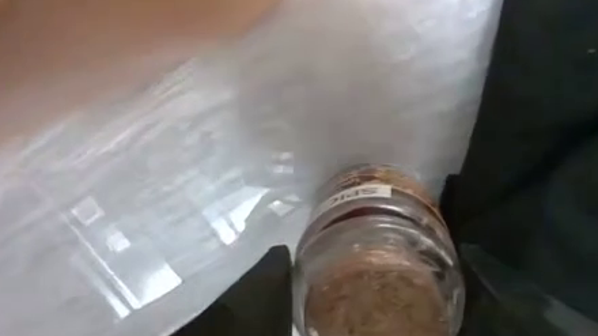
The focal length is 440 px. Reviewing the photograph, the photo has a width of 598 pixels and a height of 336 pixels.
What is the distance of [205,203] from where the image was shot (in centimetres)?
15.7

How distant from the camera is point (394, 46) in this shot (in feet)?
0.430

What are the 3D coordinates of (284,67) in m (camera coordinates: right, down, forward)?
(-0.004, -0.031, 0.139)

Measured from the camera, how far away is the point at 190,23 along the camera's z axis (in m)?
0.141

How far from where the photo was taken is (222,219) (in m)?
0.157

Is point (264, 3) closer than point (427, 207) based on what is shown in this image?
No

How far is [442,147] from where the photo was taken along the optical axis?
135 millimetres

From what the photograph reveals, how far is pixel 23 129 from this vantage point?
16.2 cm

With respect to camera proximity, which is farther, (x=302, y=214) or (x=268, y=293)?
(x=302, y=214)

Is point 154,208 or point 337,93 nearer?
point 337,93

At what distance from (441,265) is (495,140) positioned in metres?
0.047

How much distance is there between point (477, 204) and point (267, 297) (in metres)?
0.070

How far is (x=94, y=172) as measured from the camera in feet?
0.530

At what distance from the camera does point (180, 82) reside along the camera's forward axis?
14.7 centimetres

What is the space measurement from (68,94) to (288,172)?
79 millimetres

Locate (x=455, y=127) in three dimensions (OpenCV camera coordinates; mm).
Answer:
(48, -12, 133)

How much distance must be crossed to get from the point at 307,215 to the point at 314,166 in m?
0.018
